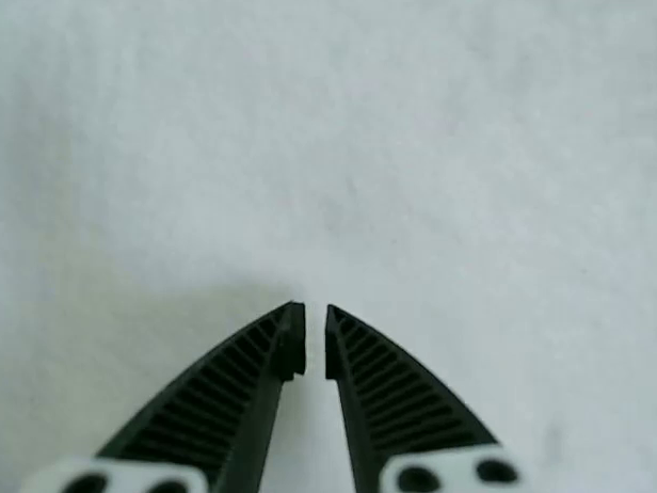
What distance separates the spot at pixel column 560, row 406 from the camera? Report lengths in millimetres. 130mm
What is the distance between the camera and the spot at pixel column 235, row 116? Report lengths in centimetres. 15.0cm
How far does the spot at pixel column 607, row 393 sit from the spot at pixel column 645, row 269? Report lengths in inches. 1.4in
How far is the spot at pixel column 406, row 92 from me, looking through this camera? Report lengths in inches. 5.8in
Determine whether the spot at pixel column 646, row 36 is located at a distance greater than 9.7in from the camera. No
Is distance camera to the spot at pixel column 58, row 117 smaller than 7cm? No
